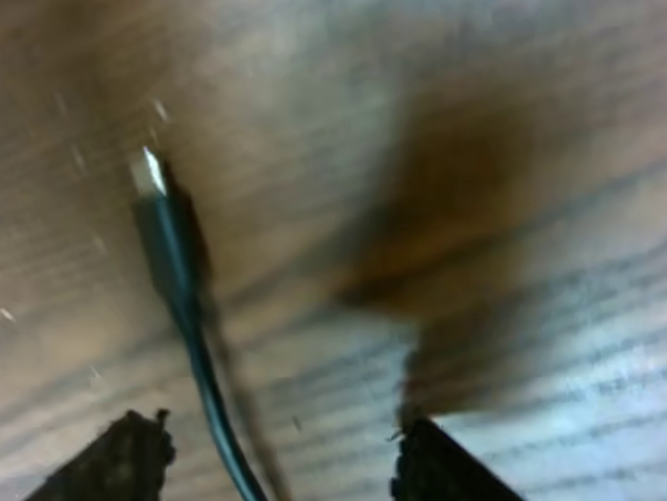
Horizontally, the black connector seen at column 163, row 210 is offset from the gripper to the left.
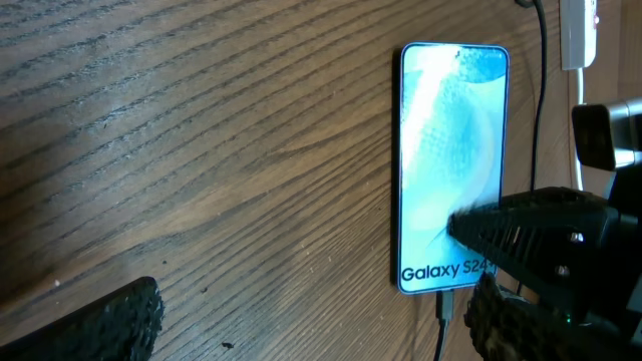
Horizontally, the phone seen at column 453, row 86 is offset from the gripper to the right.
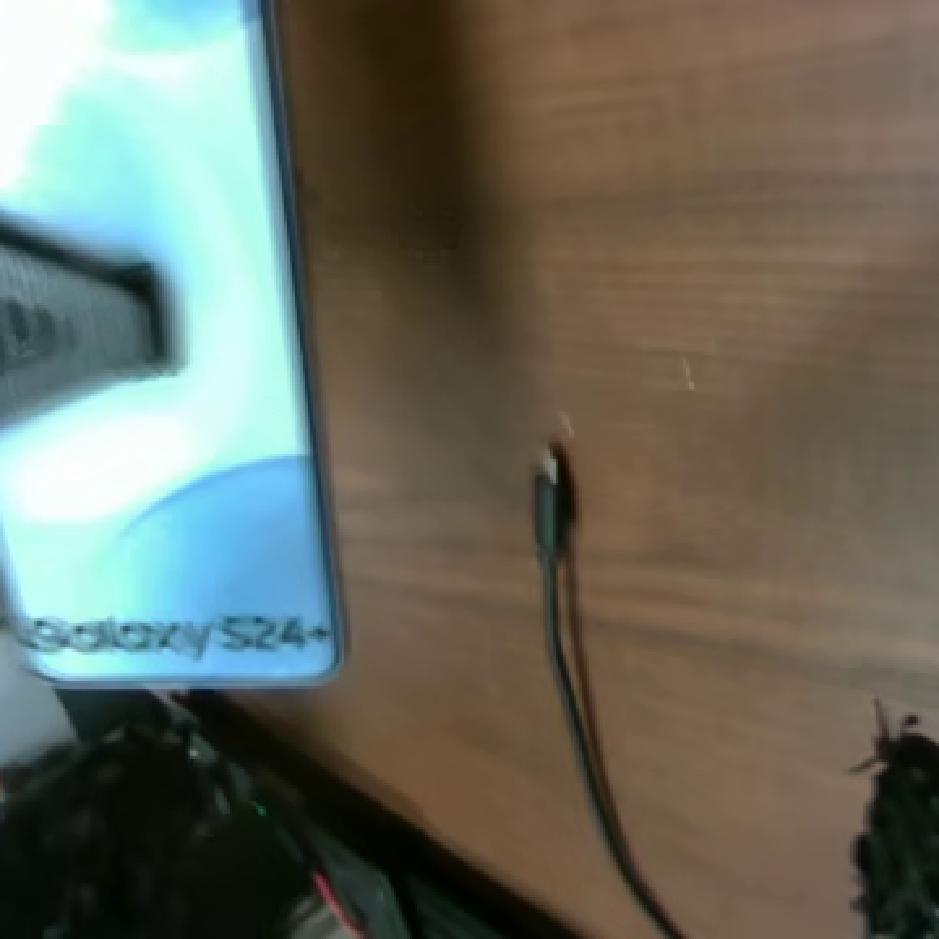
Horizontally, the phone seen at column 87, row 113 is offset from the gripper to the left.
